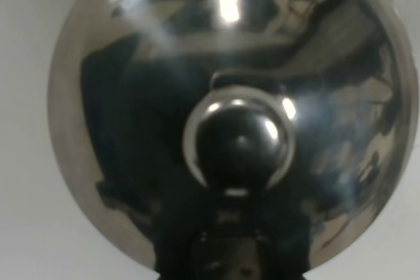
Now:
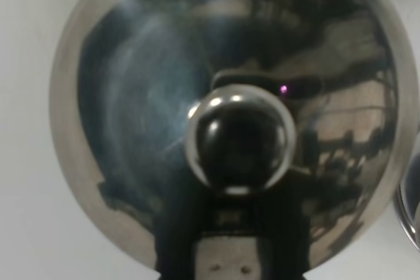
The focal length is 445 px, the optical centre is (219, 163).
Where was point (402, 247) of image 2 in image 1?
out of view
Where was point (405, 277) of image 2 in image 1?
out of view
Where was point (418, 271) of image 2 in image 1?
out of view
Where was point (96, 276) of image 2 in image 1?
out of view
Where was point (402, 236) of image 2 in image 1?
out of view
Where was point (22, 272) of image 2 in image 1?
out of view
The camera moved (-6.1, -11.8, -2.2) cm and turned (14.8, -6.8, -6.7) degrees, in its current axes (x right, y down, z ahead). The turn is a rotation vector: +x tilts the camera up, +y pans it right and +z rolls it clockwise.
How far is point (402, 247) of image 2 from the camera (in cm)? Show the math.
Match in image 1: out of view, so can't triangulate
Depth by eye ≈ 23.9 cm
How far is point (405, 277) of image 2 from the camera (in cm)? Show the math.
Match in image 1: out of view, so can't triangulate
Depth by eye ≈ 24.6 cm
